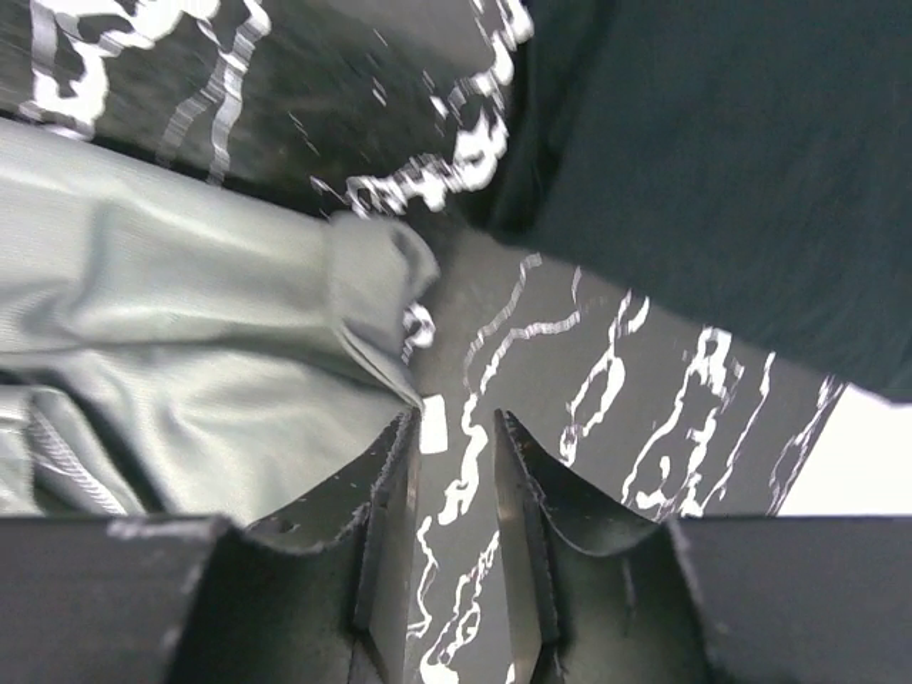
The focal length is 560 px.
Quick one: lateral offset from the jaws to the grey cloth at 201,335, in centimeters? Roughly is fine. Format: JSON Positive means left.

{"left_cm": 10}

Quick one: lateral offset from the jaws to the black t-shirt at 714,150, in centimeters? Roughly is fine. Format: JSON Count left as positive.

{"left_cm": -10}

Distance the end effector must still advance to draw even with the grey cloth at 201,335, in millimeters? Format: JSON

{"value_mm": 57}

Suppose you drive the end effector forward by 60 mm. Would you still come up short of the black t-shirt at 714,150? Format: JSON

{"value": true}

